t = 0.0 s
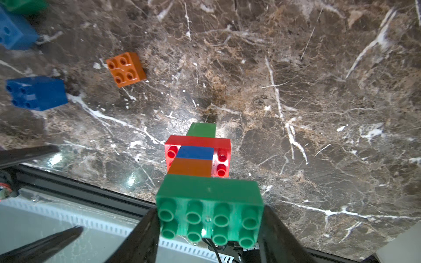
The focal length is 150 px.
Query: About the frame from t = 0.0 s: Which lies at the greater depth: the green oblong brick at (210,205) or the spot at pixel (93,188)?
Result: The spot at pixel (93,188).
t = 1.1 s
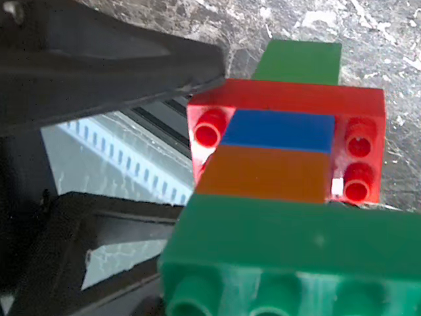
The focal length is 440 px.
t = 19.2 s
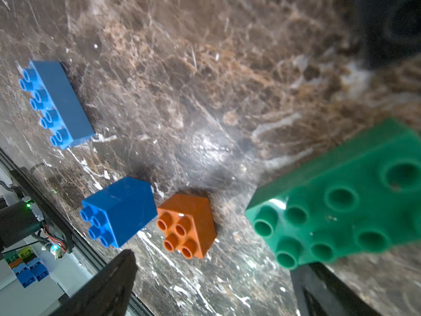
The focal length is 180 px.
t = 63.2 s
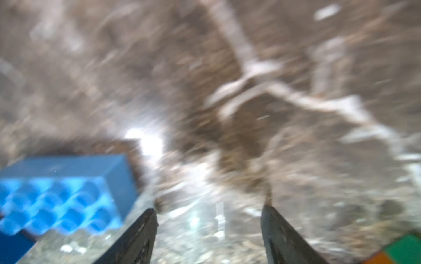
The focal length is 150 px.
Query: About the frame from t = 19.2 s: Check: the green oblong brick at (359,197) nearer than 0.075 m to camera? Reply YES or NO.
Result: YES.
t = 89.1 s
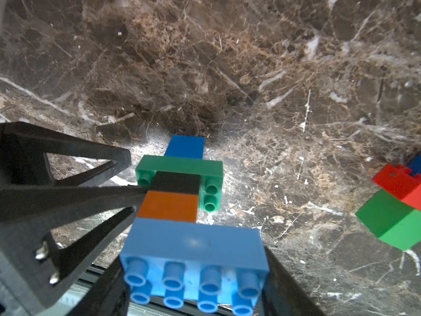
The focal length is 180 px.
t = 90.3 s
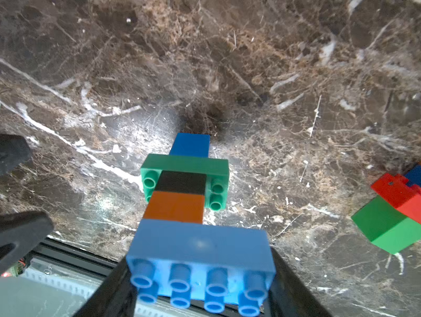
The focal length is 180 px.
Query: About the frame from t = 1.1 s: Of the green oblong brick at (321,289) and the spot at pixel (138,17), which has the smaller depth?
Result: The green oblong brick at (321,289).
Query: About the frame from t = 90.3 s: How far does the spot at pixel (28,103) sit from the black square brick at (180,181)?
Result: Around 0.180 m.
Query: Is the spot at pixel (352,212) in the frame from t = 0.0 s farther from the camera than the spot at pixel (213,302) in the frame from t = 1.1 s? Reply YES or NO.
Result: YES.
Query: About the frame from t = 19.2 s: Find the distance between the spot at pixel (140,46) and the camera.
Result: Around 0.106 m.
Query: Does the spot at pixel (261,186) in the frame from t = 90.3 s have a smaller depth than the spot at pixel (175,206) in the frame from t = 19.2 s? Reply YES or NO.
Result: NO.
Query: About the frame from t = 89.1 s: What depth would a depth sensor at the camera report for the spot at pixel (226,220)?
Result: Around 0.220 m.
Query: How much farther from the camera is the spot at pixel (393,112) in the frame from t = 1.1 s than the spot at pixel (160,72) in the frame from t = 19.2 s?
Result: 0.184 m.
